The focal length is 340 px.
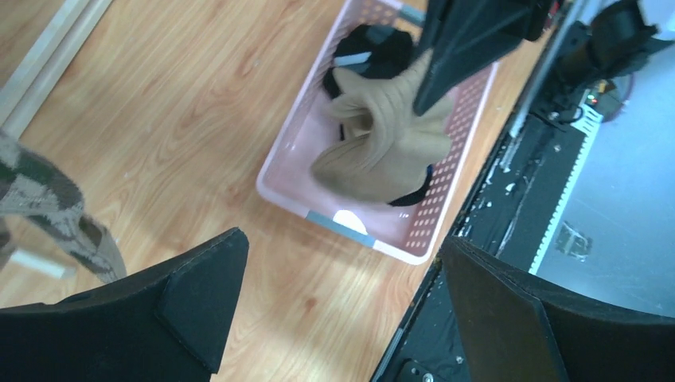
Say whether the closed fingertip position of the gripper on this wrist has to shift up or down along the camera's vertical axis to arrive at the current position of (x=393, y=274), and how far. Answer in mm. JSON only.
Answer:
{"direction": "down", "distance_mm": 89}

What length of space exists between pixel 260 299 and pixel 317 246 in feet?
0.32

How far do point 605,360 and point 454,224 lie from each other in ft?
1.47

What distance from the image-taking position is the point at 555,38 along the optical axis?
1.865 ft

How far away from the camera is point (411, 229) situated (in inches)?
17.86

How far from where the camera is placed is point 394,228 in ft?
1.53

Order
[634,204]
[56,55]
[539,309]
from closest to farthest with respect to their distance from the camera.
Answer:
[539,309] < [56,55] < [634,204]

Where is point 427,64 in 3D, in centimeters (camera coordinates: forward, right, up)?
(18.1, 4.4, 6.9)

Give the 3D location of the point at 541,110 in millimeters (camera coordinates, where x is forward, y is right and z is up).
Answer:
(536, 312, 133)

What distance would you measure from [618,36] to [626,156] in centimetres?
21.6

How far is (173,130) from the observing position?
44.0 cm

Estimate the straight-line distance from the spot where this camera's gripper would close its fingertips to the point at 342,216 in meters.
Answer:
0.31

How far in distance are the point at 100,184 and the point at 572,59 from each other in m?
0.68

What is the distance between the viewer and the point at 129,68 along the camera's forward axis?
1.452 ft

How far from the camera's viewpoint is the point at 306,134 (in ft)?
1.53

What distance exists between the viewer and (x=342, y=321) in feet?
1.44

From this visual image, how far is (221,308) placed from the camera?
0.397ft

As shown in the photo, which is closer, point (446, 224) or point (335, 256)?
point (335, 256)

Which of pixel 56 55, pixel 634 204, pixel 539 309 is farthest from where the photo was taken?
pixel 634 204

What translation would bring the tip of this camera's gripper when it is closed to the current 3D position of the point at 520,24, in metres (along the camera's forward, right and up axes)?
(0.043, 0.101, 0.115)

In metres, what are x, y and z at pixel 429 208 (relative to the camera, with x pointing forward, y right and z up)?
(0.430, 0.107, -0.018)

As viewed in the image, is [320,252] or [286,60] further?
[286,60]

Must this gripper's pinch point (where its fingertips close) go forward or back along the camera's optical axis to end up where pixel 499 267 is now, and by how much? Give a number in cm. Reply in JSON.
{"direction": "back", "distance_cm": 4.8}

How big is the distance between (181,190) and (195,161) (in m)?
0.04

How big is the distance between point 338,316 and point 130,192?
302mm

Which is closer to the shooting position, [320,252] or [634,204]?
[320,252]

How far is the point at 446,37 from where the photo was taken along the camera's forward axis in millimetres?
175
